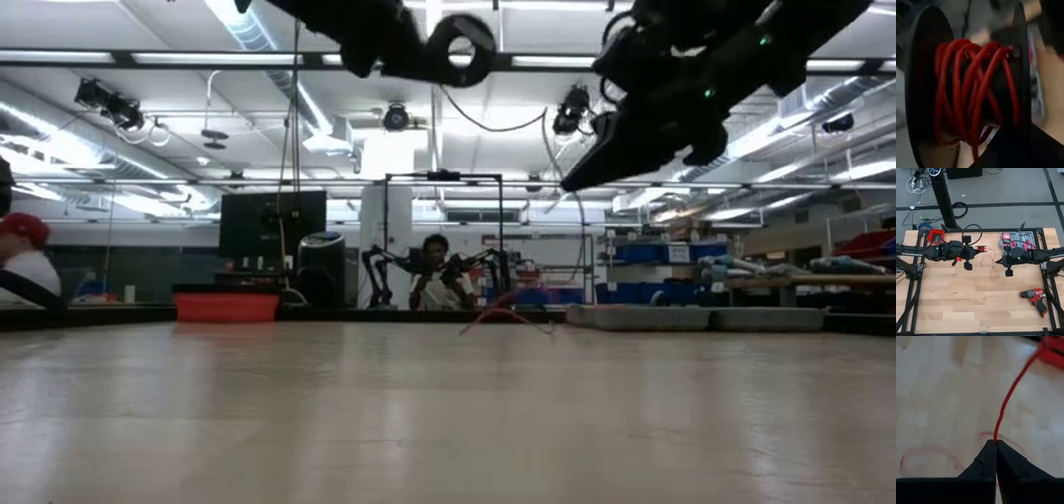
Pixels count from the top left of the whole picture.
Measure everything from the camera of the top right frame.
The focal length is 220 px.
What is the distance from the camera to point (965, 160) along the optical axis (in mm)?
481

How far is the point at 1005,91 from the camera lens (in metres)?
0.10

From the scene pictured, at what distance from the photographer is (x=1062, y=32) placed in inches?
8.63

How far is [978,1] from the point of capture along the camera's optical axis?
10.852ft

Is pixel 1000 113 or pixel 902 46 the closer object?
pixel 1000 113

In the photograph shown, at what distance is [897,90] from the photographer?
251.7 cm

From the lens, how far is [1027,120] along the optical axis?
0.09 m

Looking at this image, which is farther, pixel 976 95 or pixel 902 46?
pixel 902 46

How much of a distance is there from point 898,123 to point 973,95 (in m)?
2.75

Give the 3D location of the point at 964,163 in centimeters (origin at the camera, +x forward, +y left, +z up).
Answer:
(47.9, 3.4, -17.3)

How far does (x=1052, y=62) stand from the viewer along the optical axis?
0.48 meters

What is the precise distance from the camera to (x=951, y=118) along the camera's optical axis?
0.10 metres

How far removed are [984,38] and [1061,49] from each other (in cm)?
52.8

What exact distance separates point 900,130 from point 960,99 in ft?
8.54

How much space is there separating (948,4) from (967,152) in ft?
12.77

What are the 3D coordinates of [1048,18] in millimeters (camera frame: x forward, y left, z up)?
(223, -72, 68)

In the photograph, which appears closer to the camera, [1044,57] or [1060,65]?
[1060,65]
